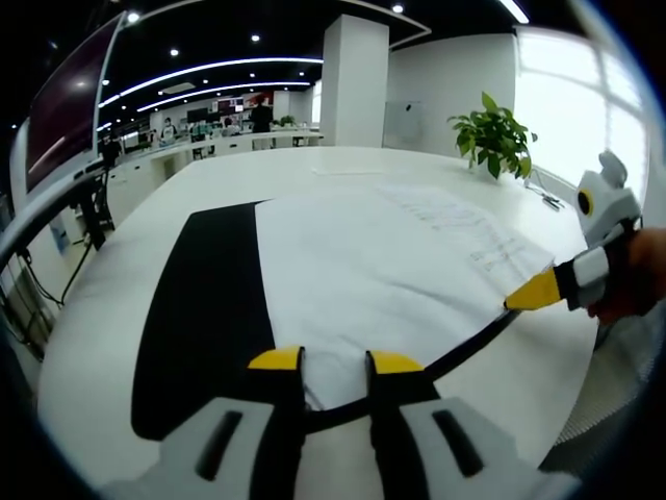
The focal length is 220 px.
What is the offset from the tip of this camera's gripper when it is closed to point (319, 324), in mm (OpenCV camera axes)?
(-14, -9, 24)

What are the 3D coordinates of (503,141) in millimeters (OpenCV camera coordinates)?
(593, -382, 532)

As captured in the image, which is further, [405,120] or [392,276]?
[405,120]

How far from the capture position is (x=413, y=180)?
49.6 cm

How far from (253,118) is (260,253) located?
15.111 feet

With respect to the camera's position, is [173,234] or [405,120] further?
[405,120]

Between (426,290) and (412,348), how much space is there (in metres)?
0.057

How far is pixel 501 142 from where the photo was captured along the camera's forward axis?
545 mm

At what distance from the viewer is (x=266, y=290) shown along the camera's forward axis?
166 millimetres

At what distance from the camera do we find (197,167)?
0.662 m

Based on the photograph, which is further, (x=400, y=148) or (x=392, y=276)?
(x=400, y=148)

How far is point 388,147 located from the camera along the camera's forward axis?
344.1cm

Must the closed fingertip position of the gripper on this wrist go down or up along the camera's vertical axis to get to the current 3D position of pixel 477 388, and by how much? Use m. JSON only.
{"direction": "down", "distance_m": 0.029}

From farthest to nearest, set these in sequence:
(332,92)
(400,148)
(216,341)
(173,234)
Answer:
(400,148), (332,92), (173,234), (216,341)

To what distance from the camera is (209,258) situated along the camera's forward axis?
7.81 inches

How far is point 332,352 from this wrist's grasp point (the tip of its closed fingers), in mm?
9

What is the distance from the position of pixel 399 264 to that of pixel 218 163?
0.770 meters

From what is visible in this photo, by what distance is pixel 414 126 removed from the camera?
9.127ft

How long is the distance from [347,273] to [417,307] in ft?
0.216

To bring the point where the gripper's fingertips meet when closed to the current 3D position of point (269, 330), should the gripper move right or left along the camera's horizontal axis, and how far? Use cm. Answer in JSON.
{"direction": "left", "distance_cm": 4.8}

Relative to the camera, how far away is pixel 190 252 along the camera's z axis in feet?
0.674

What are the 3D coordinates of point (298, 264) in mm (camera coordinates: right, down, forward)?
(-34, 13, 196)

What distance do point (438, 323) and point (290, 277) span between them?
122 millimetres

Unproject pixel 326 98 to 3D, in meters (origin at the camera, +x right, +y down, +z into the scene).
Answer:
(-0.127, -2.092, 2.519)

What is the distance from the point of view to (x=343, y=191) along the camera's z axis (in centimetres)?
36.0

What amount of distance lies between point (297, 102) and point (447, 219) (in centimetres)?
726.2

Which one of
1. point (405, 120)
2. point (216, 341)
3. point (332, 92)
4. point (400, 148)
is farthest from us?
point (400, 148)
